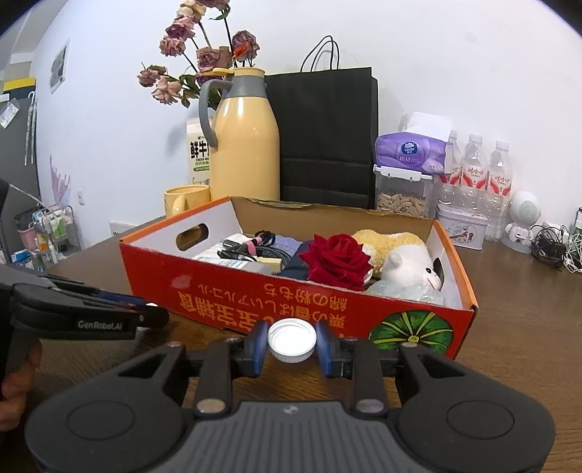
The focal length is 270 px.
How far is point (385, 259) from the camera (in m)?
0.267
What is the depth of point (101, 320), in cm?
12.1
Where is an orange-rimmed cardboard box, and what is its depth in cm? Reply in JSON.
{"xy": [211, 294], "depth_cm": 21.4}
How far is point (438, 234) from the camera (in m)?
0.295
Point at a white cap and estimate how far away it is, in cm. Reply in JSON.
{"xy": [291, 339], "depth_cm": 12.2}
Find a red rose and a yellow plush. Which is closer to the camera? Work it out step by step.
Red rose: pixel (336, 260), depth ≈ 20.3 cm
Yellow plush: pixel (377, 243), depth ≈ 30.5 cm
Depths: 20.3 < 30.5
Closer: red rose
